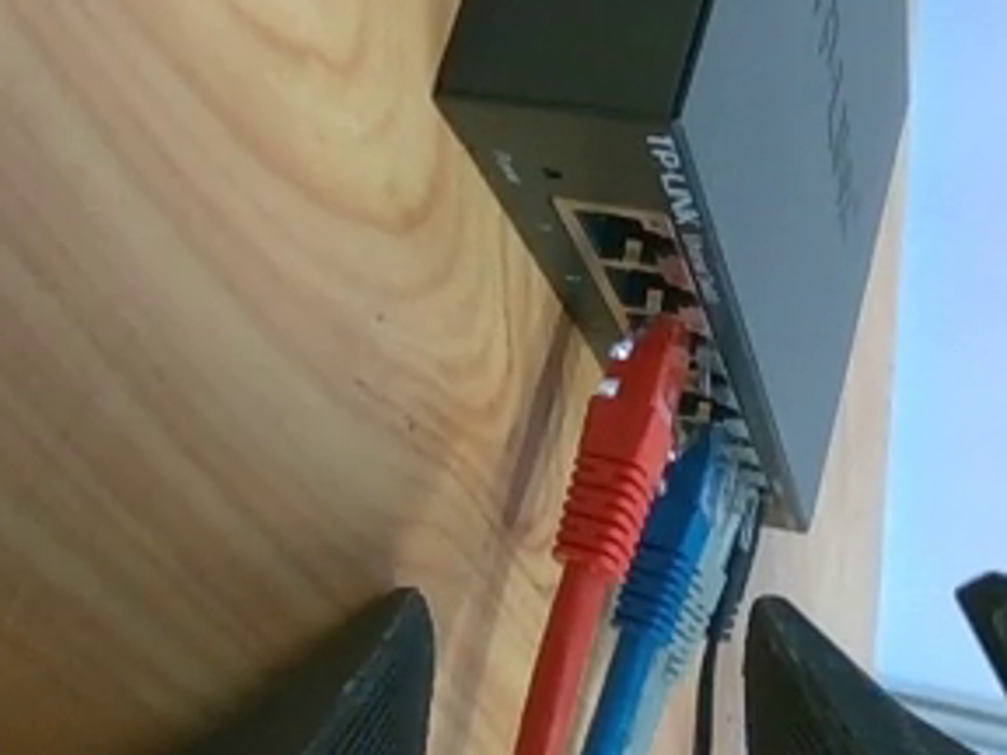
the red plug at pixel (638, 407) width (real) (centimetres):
1.2
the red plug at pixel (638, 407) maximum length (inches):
1.3
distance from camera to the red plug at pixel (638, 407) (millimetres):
174
